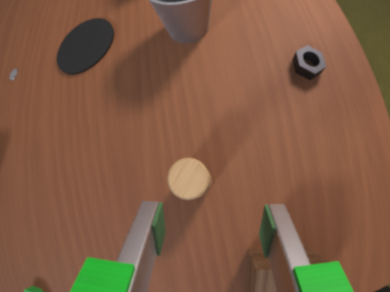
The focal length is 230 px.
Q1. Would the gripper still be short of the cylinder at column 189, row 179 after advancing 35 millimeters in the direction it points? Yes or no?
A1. Yes.

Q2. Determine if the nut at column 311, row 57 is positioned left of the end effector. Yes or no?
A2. No.

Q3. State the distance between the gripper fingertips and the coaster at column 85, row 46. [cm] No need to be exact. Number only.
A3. 27

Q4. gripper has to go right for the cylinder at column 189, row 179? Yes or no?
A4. No.

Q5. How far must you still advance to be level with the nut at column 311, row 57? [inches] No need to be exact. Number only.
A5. 6

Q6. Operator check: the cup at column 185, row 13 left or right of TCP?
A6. left

